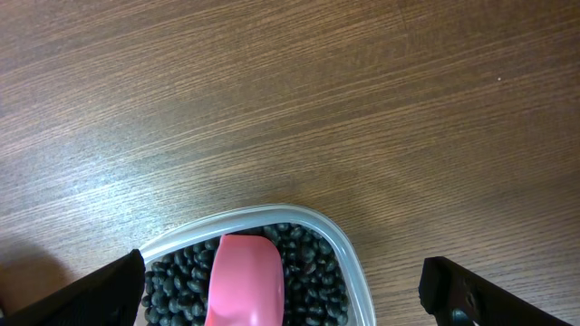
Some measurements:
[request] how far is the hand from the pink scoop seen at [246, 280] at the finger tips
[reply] 8.3 centimeters
